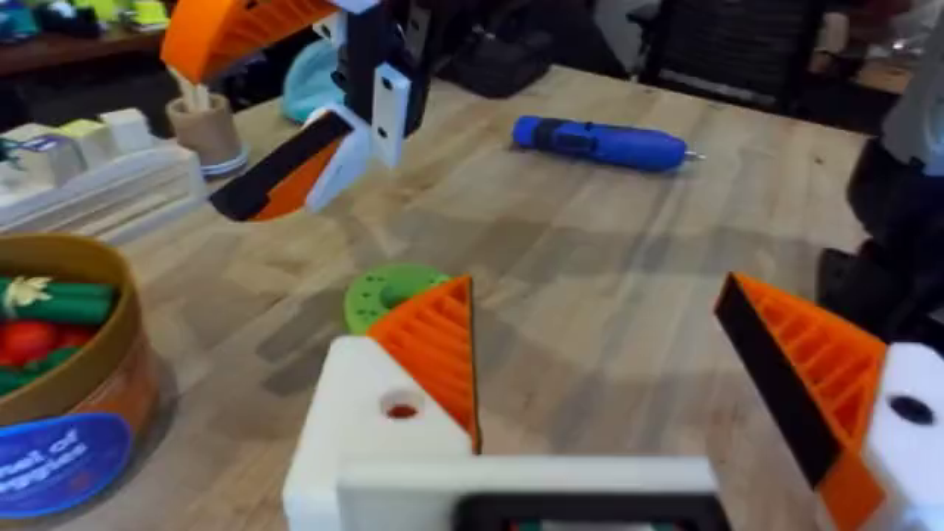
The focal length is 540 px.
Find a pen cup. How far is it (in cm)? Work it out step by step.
Position in the image: (207, 132)
Endpoints: (174, 132), (232, 111)
Size in the image = √((232 − 174)² + (132 − 111)²) = 62 px
Physical size ≈ 6.0 cm
Distance from the camera = focal length × physical size ÷ size in the image = 540 × 6.0 ÷ 62 = 52.3 cm
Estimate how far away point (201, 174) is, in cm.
51.6
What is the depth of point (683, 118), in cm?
79.6
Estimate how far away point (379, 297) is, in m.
0.41
